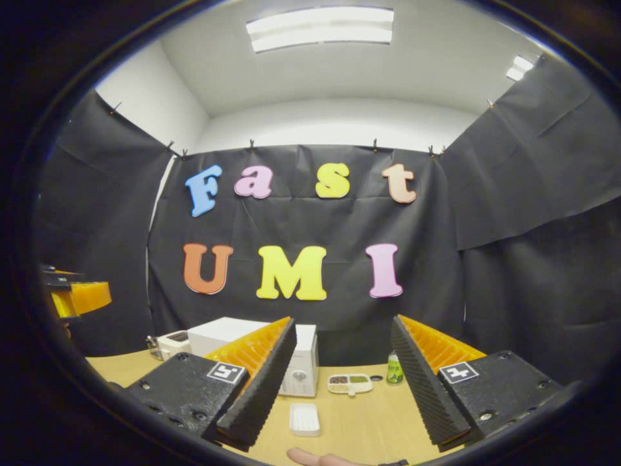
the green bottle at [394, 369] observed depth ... 0.512 meters
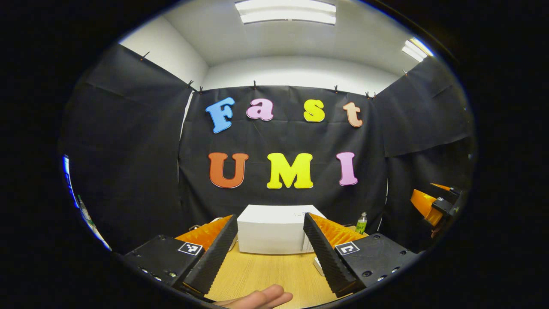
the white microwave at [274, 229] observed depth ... 0.507 meters
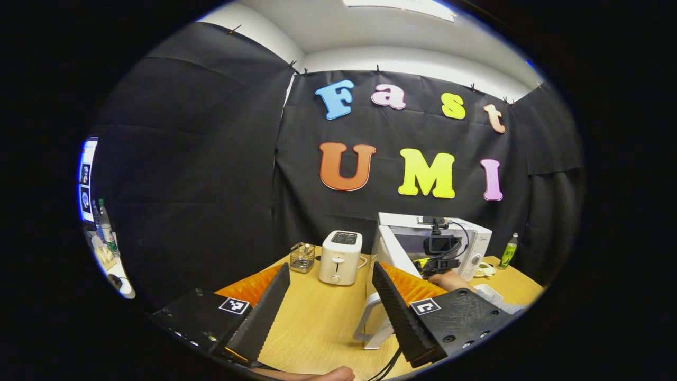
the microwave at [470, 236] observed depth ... 0.409 meters
